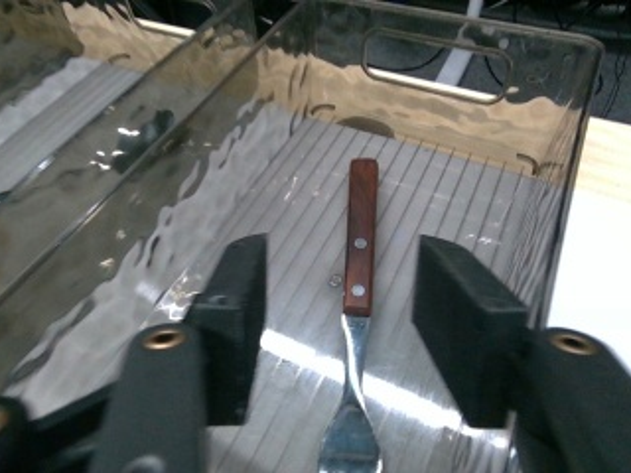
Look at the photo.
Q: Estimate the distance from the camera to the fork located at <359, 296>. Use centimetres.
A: ~20.2 centimetres
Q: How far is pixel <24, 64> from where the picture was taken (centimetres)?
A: ~29.1 centimetres
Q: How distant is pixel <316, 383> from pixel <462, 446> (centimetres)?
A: ~6.3 centimetres
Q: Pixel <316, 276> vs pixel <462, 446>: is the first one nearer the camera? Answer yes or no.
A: no
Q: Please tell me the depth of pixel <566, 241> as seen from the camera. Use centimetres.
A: ~22.7 centimetres
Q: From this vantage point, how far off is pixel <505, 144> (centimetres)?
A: ~25.4 centimetres
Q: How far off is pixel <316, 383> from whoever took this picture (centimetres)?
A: ~18.7 centimetres
